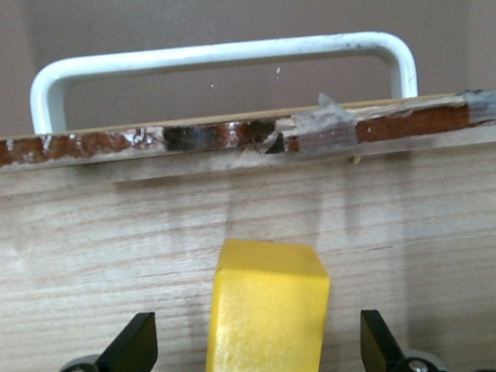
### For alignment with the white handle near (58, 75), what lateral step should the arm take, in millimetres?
81 millimetres to the left

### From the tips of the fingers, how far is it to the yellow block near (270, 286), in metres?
0.031 metres

